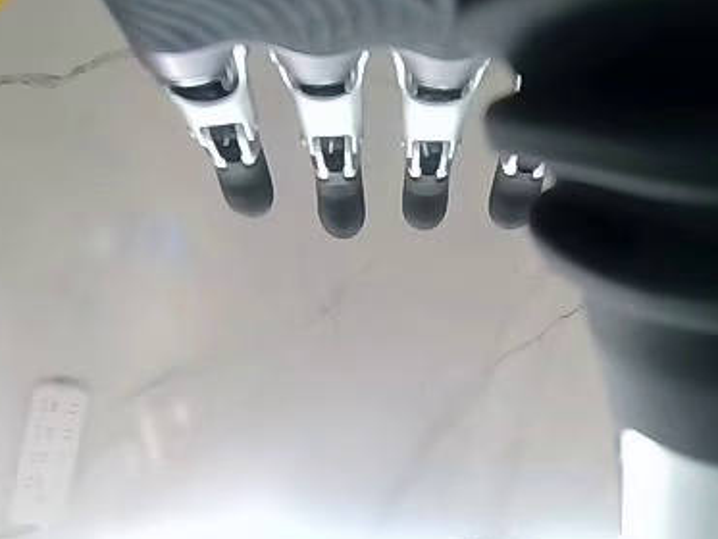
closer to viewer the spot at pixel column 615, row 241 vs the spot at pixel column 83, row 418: The spot at pixel column 615, row 241
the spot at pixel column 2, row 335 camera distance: 804 mm
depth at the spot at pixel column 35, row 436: 825 mm
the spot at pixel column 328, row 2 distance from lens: 76 mm
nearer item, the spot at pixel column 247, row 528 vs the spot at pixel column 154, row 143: The spot at pixel column 154, row 143
